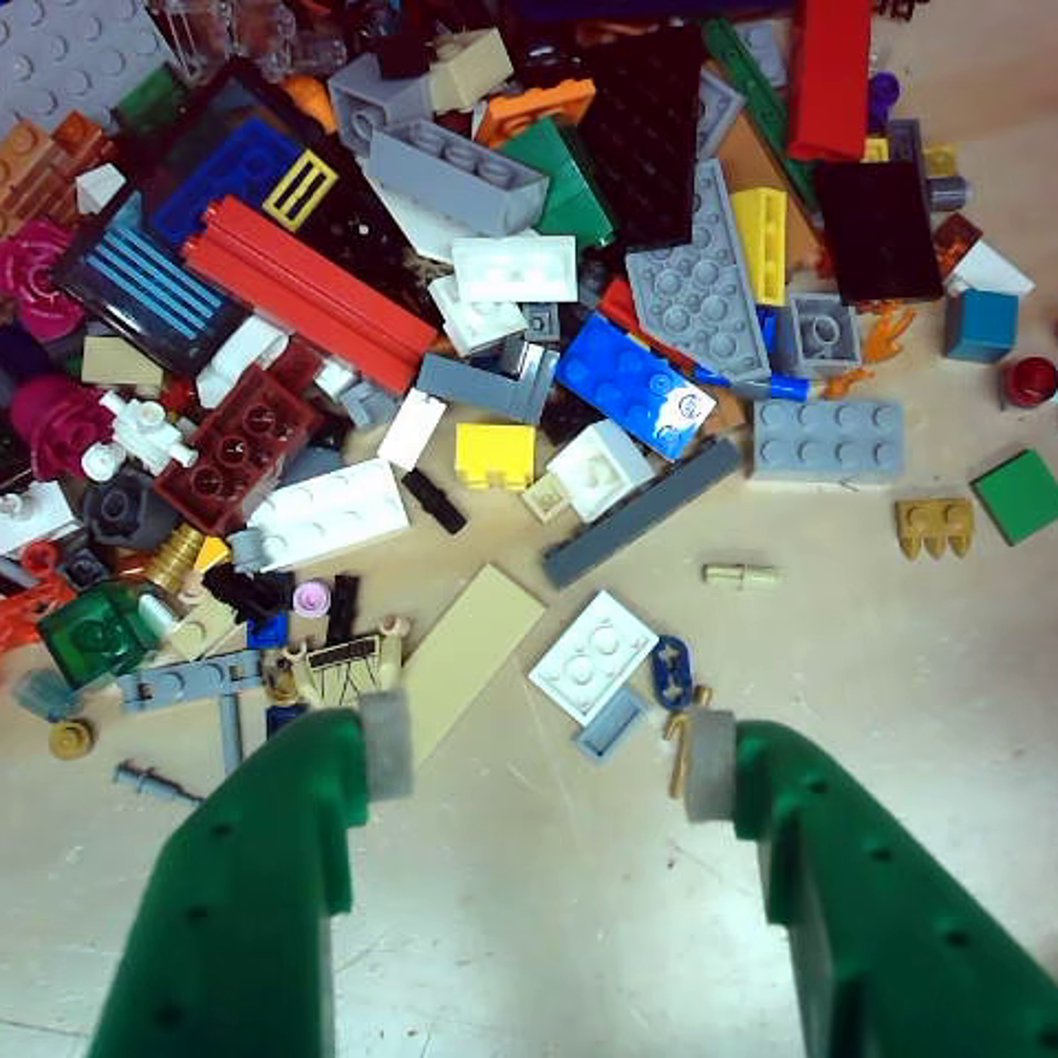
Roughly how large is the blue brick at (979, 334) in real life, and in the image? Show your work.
True size ≈ 2.2 cm
Opposite edges: (977, 359), (984, 291)
Apparent size = √((984 - 977)² + (359 - 291)²) = 68 px
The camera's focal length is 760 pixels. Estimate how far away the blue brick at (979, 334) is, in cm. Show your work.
Distance from the camera = focal length · true size / apparent size = 760 · 2.2 / 68 = 24.6 cm
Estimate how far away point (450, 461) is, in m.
0.253
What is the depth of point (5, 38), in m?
0.229
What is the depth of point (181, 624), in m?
0.241
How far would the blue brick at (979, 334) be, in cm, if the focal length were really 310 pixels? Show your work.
Distance from the camera = focal length · true size / apparent size = 310 · 2.2 / 68 = 10.0 cm
